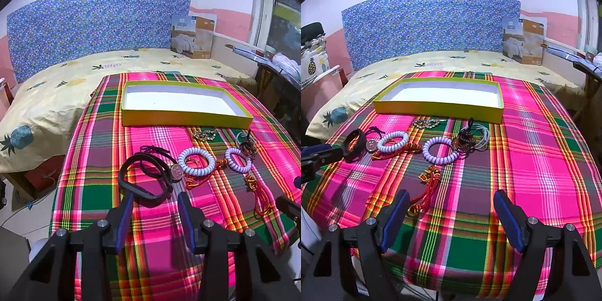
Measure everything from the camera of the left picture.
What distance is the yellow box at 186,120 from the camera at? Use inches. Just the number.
9.8

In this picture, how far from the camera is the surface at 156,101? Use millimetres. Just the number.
314

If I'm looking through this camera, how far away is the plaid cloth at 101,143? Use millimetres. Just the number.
215

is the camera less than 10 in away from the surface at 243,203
yes

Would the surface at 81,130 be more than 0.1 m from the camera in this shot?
yes

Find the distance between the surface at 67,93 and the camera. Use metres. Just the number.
0.502

